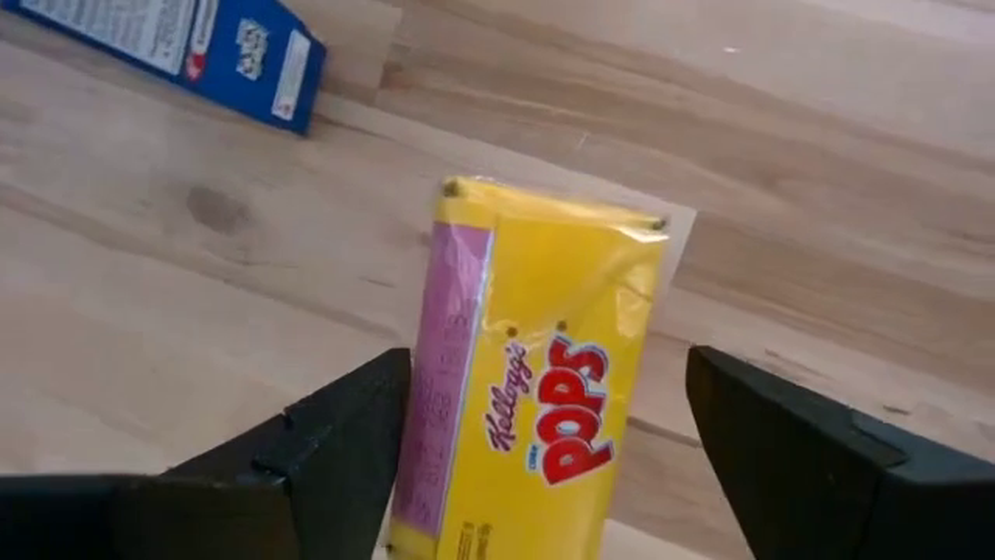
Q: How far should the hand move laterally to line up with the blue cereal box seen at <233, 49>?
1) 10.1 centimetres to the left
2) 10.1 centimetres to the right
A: 1
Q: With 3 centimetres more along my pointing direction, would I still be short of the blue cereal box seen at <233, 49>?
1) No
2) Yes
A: 2
